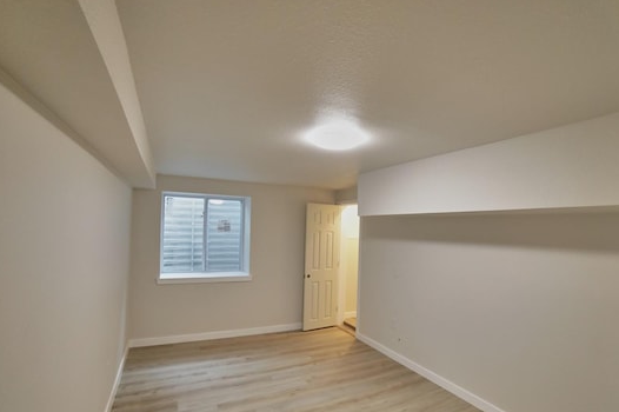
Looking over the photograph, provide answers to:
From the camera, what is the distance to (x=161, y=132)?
2.29 meters

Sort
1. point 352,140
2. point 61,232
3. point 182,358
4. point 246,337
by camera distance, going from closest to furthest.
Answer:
point 61,232, point 352,140, point 182,358, point 246,337

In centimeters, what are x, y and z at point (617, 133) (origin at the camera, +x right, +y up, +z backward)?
(175, 41, -162)

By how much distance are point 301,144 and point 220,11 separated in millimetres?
1453

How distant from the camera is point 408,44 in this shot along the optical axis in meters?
1.11

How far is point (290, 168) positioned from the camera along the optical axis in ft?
11.3

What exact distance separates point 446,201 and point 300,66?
192 centimetres

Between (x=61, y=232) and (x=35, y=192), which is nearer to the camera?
(x=35, y=192)

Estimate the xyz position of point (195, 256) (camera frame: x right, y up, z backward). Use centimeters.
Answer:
(-171, -78, -458)

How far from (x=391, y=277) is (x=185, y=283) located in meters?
2.81

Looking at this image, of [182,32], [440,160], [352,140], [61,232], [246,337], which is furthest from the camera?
[246,337]

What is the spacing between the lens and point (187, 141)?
2.52 metres

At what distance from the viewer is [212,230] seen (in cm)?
468

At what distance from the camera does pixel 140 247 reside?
4.00 metres

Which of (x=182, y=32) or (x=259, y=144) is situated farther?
(x=259, y=144)

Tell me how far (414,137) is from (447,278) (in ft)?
5.38

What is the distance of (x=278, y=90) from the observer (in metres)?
1.51

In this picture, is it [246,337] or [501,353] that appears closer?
[501,353]

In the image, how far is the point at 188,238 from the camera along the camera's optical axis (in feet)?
15.0

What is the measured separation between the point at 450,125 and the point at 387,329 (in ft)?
9.26

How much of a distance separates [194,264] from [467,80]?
4310 mm

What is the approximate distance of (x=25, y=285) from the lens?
43.0 inches

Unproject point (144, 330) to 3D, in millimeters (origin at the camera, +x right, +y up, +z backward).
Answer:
(-2165, -1649, -3944)
